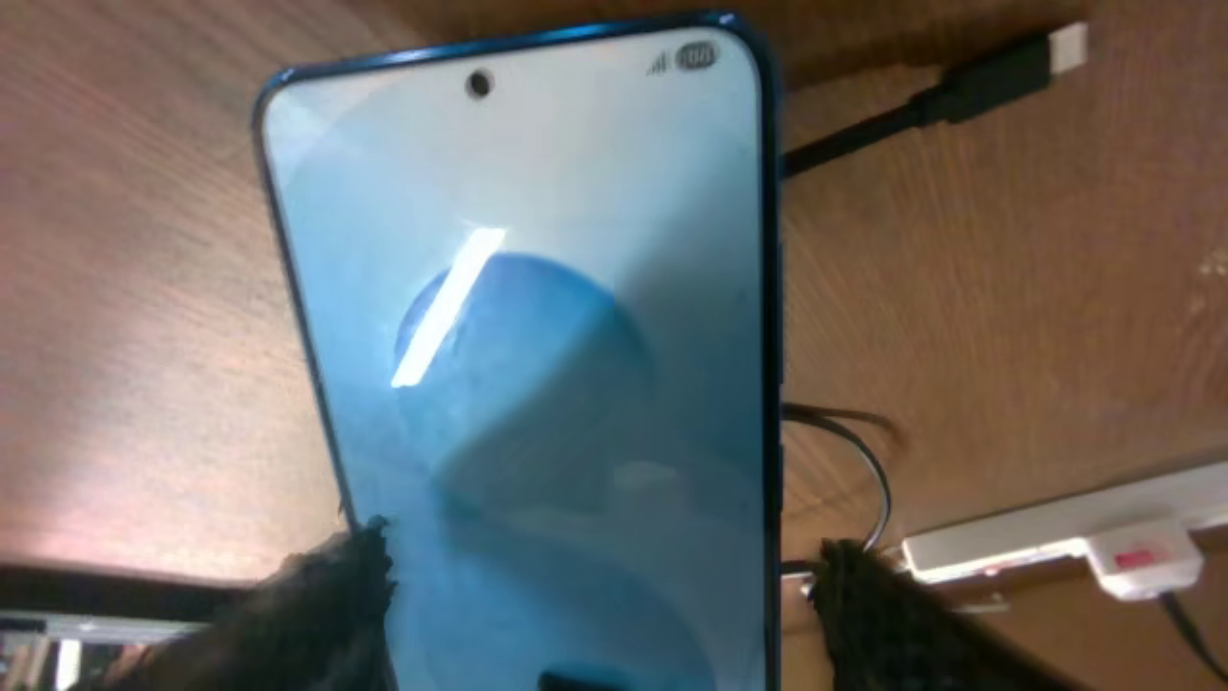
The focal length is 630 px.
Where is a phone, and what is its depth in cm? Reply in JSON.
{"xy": [522, 181], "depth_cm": 7.1}
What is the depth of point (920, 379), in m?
0.231
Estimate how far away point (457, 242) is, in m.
0.074
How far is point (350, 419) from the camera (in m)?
0.086
